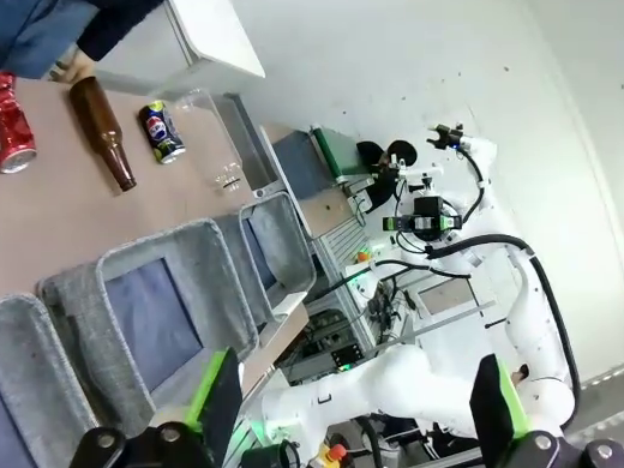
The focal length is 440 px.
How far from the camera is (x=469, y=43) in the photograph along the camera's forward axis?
2.798m

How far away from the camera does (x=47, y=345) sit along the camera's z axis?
1.058 feet

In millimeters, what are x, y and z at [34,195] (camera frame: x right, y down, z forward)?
(-376, -58, 507)

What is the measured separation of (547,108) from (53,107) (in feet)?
10.107

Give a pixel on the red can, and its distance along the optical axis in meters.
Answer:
(5, 121), 0.435 meters

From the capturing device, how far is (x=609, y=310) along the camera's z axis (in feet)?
8.705

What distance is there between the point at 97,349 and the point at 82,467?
14.11 inches

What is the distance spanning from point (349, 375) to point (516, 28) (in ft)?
9.660

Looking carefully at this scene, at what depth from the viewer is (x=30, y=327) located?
0.325m

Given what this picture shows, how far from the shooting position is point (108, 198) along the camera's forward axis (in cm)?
64.6

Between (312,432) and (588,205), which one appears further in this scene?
(588,205)

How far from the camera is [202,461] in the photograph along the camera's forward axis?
0.089 meters

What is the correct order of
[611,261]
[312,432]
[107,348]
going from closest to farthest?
[107,348]
[312,432]
[611,261]

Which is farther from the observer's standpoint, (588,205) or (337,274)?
(588,205)

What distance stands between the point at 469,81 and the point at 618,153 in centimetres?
115.4

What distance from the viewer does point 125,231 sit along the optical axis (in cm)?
65.7

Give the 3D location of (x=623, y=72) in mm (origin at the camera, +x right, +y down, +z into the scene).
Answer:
(1820, -986, 1984)

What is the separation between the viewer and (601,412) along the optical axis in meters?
2.333

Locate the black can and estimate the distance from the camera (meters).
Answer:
(162,130), 0.768 meters

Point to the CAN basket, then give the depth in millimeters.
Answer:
(283, 210), 869 millimeters
